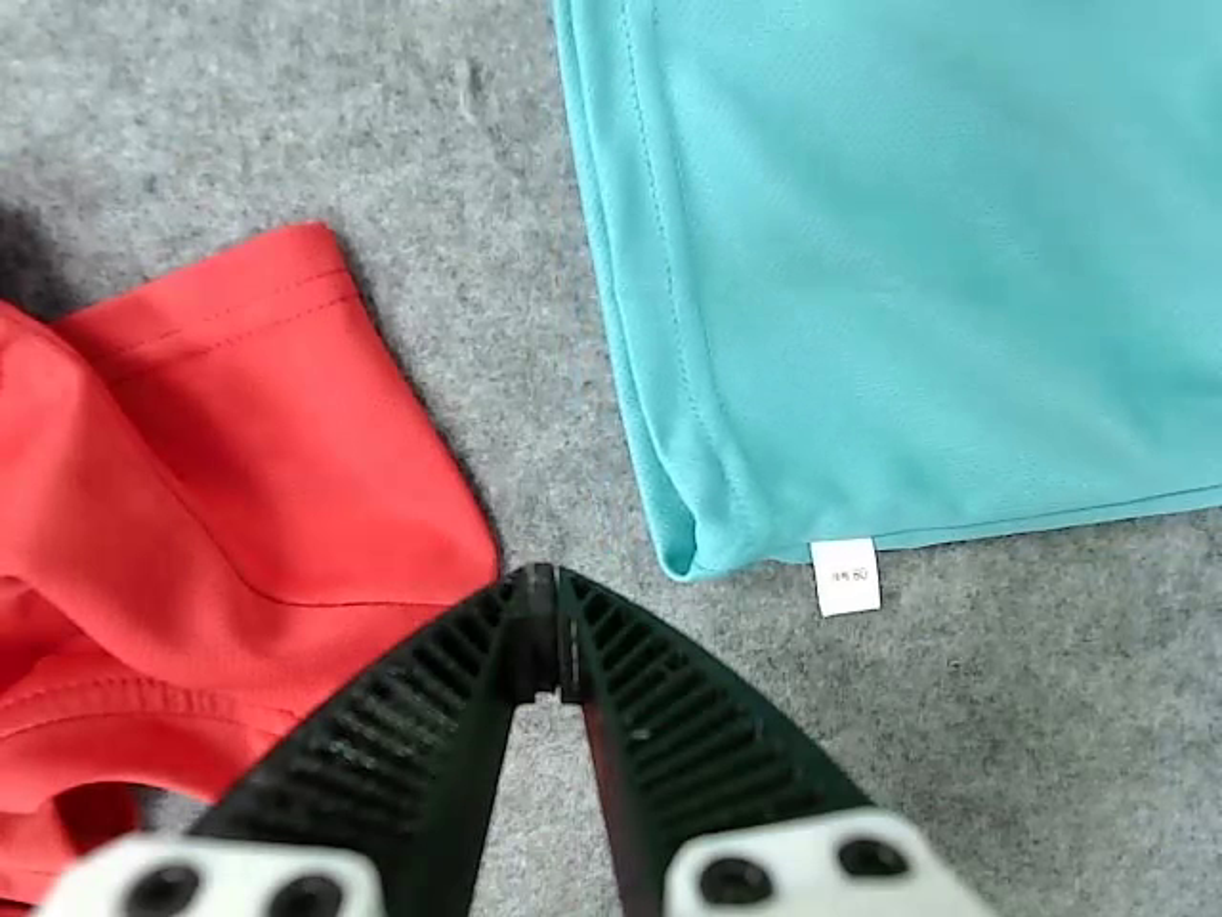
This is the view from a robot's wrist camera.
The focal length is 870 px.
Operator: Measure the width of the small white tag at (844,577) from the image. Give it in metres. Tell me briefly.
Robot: 0.015 meters
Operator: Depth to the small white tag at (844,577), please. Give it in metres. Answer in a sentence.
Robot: It's 0.212 meters away.
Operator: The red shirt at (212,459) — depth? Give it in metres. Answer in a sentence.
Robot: It's 0.204 meters away.
